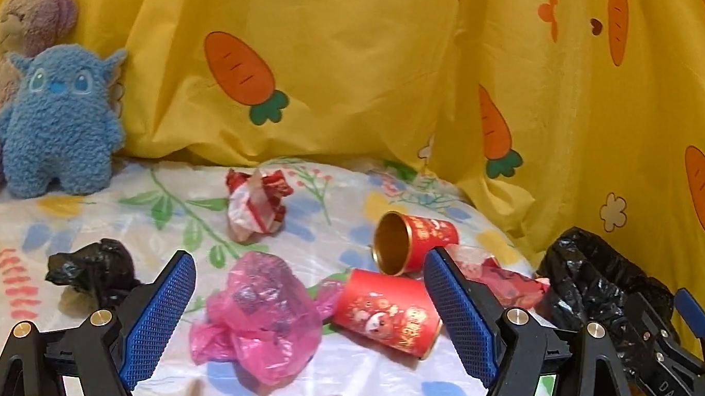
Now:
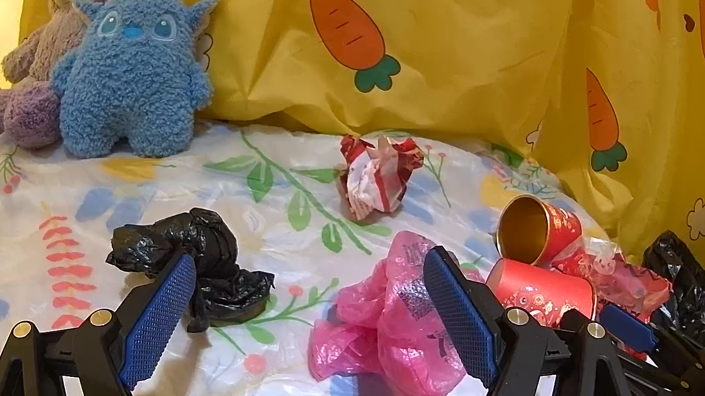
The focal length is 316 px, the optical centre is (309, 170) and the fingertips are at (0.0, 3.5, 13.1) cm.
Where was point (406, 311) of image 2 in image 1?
[239, 308]
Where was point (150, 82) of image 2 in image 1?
[73, 132]
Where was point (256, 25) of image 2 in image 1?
[155, 77]
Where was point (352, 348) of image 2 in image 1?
[218, 340]
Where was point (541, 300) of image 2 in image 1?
[386, 304]
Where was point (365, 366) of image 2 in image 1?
[229, 353]
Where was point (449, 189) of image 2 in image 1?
[332, 209]
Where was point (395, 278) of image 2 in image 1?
[233, 286]
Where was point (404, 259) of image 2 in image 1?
[243, 271]
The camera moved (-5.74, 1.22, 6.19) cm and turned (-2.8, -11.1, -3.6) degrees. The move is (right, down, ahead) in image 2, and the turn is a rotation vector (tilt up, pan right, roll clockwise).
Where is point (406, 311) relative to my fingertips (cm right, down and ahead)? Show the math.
Match in image 1: (239, 308)
Lens distortion: too large to triangulate
Depth ≈ 12.9 cm
Right of the camera ≈ 4.4 cm
Down from the camera ≈ 6.4 cm
Offset = (right, down, depth) - fingertips = (4.4, 6.4, 12.9) - (0.0, 3.5, 13.1) = (4.4, 2.9, -0.2) cm
Between the fingers? no
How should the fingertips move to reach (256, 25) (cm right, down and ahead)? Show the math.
Match in image 1: (155, 77)
Lens distortion: large, but it mostly cancels out here
Corrected for the turn = (155, 77) rotated by (2.8, 11.1, 3.6) degrees = (229, 60)
Shift in y = 60 - 25 = 35 px
Pixels from centre = 60 - 170 = -110 px
Depth = (focal length × move down - pixels from centre × move ahead) / shift = (316 × 1.22 - (-110) × 6.19) / 35 = (385.52 - (-680.9)) / 35 = 1066.42 / 35 = 30.5 cm
Right of the camera ≈ -5.6 cm
Down from the camera ≈ -15.3 cm
Offset = (right, down, depth) - fingertips = (-5.6, -15.3, 30.5) - (0.0, 3.5, 13.1) = (-5.6, -18.8, 17.4) cm
Between the fingers? no
